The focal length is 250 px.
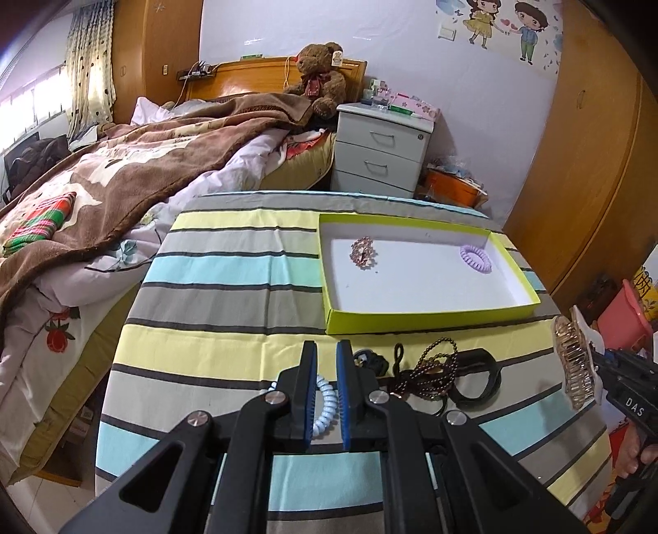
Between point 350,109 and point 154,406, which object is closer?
point 154,406

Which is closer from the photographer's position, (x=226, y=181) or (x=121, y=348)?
(x=121, y=348)

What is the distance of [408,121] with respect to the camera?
2.714 feet

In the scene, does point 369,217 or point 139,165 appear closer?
point 369,217

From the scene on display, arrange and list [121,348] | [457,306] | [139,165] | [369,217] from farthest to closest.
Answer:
[139,165]
[369,217]
[457,306]
[121,348]

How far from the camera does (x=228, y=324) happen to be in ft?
0.713

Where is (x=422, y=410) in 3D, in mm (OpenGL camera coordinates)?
(80, -105, -179)

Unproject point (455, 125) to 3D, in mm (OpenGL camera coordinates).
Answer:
(711, 863, -1057)

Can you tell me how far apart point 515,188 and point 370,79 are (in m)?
1.044

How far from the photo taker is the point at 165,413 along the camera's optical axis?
0.151 m

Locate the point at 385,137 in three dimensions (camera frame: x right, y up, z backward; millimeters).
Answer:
(245, 592, -889)

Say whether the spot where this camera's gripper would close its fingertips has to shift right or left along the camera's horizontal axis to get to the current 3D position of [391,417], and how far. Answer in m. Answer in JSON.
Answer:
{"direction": "right", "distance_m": 0.020}

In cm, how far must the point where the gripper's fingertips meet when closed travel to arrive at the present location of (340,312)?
7.0

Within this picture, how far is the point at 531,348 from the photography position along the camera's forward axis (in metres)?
0.226

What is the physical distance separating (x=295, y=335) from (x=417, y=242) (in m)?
0.220

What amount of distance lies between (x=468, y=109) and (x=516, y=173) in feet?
1.494

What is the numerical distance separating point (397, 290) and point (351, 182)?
3.107ft

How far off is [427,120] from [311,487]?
134.8 cm

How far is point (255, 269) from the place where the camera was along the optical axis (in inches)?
10.60

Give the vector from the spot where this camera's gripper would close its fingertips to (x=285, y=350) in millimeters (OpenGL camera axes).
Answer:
(-33, -22, -77)

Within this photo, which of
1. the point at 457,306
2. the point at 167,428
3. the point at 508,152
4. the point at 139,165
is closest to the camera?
the point at 167,428

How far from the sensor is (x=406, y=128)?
32.58 inches

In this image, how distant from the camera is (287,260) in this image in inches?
11.15

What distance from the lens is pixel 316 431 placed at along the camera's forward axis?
16.2 cm

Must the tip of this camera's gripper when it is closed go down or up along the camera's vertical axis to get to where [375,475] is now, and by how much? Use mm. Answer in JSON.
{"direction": "down", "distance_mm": 105}

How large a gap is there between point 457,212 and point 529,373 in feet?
1.092

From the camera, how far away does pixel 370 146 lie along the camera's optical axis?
3.088 ft
